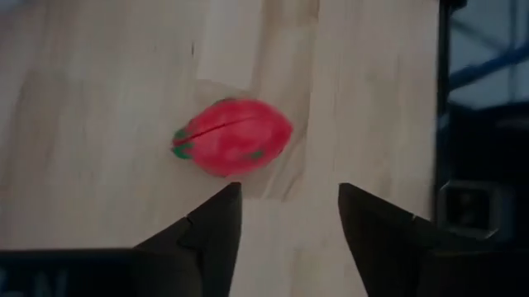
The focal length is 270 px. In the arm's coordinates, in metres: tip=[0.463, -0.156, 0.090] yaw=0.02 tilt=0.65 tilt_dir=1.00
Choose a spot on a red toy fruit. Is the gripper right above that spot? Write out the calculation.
Red toy fruit: at (234, 137)
Going straight down, the gripper lands at: (232, 198)
Error right in the image ≈ -0.013 m
Error up in the image ≈ 0.032 m
Image right, in the arm's axes = (cos(yaw), sin(yaw)) = (cos(0.02), sin(0.02)) = (1.000, 0.020)
Image up, in the arm's axes = (-sin(yaw), cos(yaw)) = (-0.020, 1.000)
Move = error right * image right + error up * image up = -0.013 * (1.000, 0.020) + 0.032 * (-0.020, 1.000) = (-0.014, 0.032) m
Target = tip + move = (0.463, -0.156) + (-0.014, 0.032) = (0.449, -0.124) m
Distance to move = sqrt((-0.014)^2 + 0.032^2) = 0.035 m
Lined up (within 0.02 m)? 0.035 >= 0.02, so no
